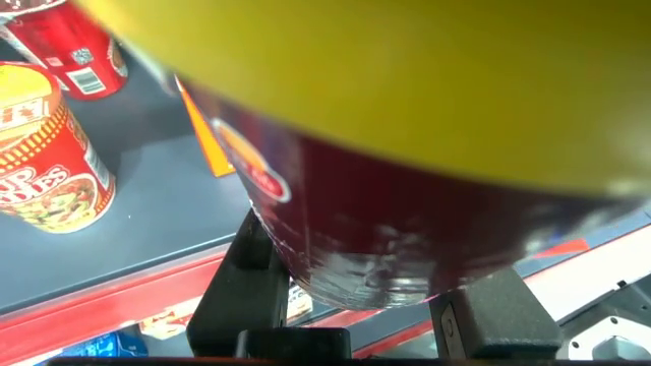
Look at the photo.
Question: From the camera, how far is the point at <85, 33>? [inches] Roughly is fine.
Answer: 12 in.

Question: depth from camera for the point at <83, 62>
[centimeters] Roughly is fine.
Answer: 31 cm.

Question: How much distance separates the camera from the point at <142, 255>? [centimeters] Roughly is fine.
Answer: 25 cm.

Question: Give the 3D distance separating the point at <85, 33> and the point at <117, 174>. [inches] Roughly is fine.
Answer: 5 in.

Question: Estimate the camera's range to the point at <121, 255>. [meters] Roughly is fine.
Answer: 0.25 m.

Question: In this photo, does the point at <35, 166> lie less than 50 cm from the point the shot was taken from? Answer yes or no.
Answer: Yes.

